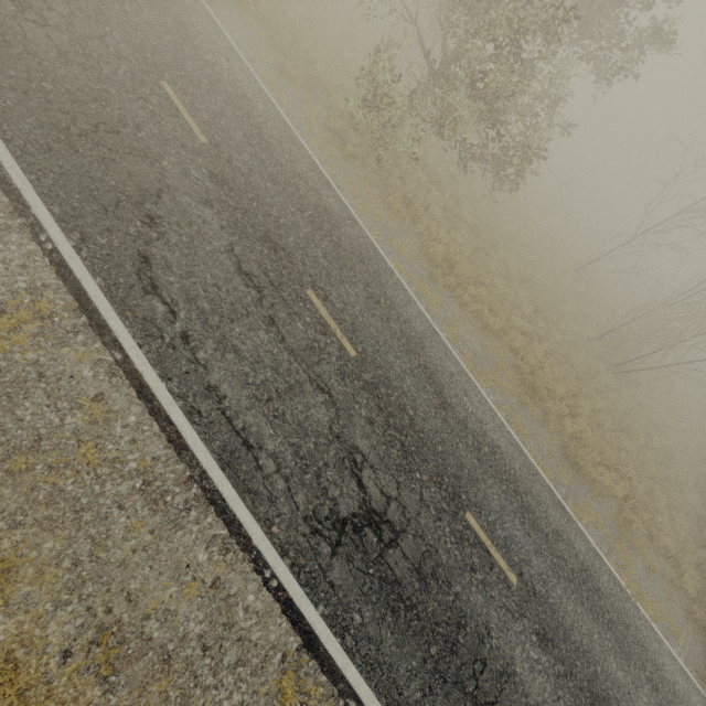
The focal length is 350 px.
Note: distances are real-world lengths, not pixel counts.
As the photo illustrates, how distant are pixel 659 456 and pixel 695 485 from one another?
4.59 meters

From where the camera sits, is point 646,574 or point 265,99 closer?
point 265,99

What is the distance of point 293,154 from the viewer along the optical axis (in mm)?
9938

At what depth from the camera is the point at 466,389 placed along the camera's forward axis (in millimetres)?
9688

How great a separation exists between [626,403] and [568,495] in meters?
9.83

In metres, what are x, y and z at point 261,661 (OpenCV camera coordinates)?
(-1.18, 4.00, 4.57)

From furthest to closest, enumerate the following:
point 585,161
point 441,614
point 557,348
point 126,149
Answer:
point 585,161 → point 557,348 → point 126,149 → point 441,614

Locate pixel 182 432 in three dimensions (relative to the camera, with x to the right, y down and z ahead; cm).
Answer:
(-246, 116, 510)

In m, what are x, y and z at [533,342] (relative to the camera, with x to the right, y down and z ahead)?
(7.43, -0.43, 14.55)

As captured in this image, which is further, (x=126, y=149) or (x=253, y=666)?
(x=126, y=149)

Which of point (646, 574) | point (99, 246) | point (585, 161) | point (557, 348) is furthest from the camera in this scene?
point (585, 161)

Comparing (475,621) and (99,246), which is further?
(475,621)

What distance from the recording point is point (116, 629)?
13.0ft

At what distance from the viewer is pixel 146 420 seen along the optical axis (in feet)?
16.4

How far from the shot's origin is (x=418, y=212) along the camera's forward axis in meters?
12.6

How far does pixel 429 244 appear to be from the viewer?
12.3 meters

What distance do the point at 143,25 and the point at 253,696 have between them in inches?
528

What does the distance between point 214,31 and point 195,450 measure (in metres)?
12.4

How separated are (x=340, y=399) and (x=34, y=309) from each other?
483 centimetres

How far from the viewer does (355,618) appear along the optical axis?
209 inches

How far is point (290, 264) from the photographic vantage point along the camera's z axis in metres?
7.77

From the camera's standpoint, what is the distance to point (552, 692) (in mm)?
6695
